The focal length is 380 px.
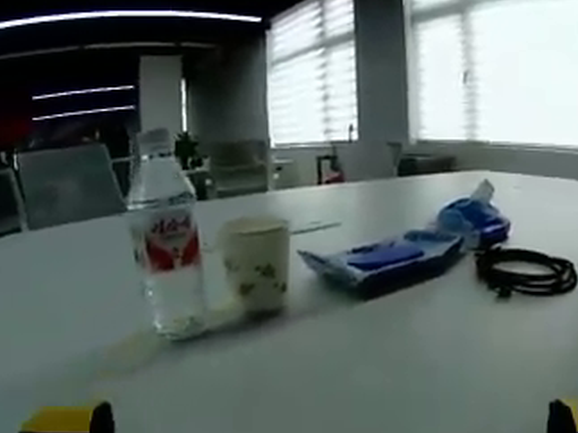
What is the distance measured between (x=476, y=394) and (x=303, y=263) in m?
0.317

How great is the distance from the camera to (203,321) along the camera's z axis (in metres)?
0.320

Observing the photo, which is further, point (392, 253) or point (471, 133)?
point (471, 133)

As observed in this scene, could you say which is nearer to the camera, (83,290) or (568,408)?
(568,408)

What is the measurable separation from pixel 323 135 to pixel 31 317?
13.066 ft

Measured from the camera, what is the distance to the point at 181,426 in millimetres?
197

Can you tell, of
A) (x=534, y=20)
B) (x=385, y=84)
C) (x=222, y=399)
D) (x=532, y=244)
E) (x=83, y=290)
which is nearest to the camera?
(x=222, y=399)

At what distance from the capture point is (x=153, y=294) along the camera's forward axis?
0.984ft

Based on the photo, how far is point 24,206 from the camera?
1.138m

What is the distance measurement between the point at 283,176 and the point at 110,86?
151.58 inches

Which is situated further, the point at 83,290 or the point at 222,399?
the point at 83,290

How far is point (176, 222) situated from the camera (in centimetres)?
29.2

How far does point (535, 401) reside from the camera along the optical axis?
0.586 ft

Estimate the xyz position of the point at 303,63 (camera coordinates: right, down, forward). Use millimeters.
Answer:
(131, -1836, 4307)

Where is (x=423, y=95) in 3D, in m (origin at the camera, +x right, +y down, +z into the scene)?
(1.097, -1.025, 2.926)

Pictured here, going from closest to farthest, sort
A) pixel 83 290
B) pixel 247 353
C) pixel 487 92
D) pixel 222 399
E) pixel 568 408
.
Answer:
1. pixel 568 408
2. pixel 222 399
3. pixel 247 353
4. pixel 83 290
5. pixel 487 92

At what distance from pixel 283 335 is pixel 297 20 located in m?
4.765

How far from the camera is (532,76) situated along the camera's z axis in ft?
6.655

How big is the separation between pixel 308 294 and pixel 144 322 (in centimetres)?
17.4

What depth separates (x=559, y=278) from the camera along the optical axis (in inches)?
13.28

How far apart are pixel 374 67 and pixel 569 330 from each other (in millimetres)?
3423

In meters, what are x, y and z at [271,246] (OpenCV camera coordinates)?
(-0.016, 0.026, 0.334)

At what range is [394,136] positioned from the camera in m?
3.205
